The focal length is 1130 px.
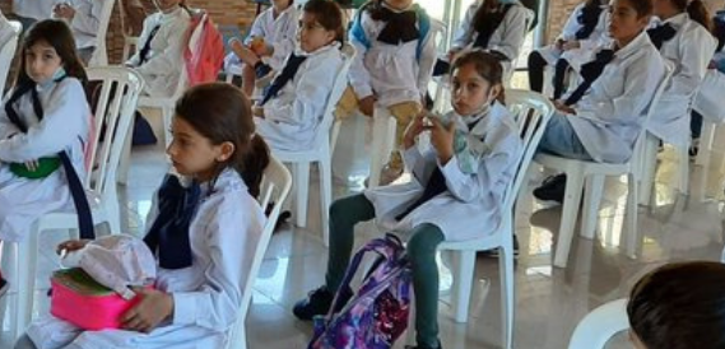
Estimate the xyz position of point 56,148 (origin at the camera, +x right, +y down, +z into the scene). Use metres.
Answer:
(-0.86, -0.07, 3.18)

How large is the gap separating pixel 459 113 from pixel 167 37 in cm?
207

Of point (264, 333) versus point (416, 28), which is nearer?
point (264, 333)

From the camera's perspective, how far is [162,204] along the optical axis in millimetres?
2432

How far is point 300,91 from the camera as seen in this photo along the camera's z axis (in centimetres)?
424

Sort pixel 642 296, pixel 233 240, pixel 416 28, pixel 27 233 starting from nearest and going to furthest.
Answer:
1. pixel 642 296
2. pixel 233 240
3. pixel 27 233
4. pixel 416 28

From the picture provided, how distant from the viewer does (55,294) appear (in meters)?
2.28

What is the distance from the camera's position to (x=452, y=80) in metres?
3.38

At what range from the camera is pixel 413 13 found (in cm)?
505

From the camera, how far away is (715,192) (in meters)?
5.45

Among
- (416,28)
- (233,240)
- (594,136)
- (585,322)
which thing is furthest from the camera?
(416,28)

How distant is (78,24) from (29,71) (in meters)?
2.67

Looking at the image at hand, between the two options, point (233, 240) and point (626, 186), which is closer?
point (233, 240)

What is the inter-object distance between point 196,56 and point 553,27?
468 cm

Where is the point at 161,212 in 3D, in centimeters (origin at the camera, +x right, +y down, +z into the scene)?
(-43, 8, 242)

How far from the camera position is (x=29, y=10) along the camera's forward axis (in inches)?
251

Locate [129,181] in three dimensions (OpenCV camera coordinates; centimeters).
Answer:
(-101, 3, 491)

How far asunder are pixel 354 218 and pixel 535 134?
0.64m

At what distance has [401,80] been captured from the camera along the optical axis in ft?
16.3

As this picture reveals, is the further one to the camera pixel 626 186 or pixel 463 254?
pixel 626 186

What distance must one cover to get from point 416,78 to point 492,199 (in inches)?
73.2

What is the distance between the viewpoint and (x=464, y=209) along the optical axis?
324cm

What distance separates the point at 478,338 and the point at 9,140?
1508mm
